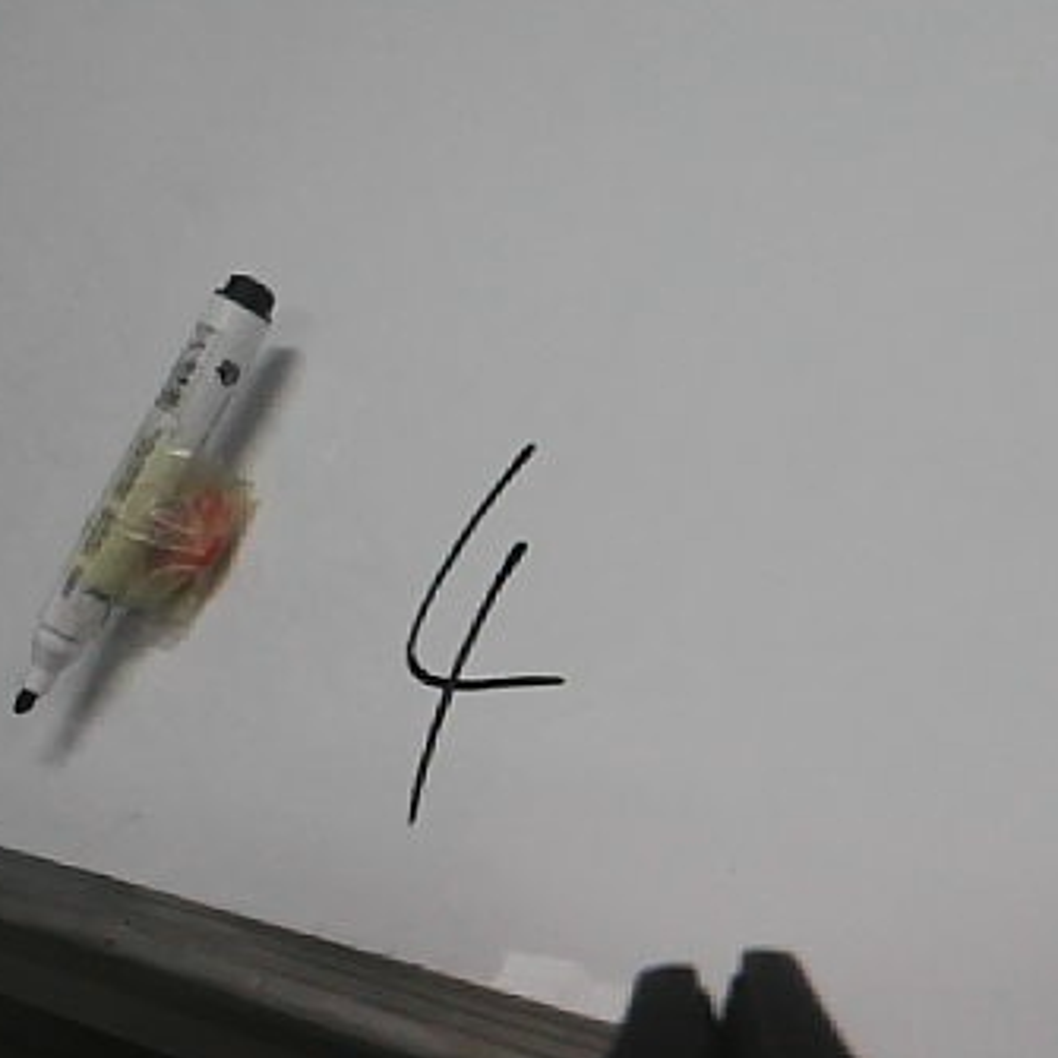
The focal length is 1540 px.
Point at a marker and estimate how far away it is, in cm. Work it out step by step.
Position in the image: (222, 345)
Opposite edges: (23, 712), (258, 285)
Span in pixels = sqrt((258 - 23)**2 + (712 - 285)**2) = 487 px
Real span ~ 13.8 cm
Distance from the camera = focal length * real span / span in pixels = 1540 * 13.8 / 487 = 43.6 cm
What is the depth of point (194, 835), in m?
0.399
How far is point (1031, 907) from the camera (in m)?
0.287
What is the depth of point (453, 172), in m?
0.434
